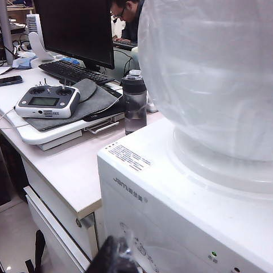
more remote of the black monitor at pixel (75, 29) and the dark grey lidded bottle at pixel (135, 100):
black monitor
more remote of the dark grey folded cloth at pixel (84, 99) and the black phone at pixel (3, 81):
black phone
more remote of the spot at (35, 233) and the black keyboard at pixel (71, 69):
spot at (35, 233)
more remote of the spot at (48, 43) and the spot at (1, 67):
spot at (1, 67)
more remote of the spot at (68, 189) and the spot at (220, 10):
spot at (68, 189)
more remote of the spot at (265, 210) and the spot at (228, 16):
spot at (265, 210)
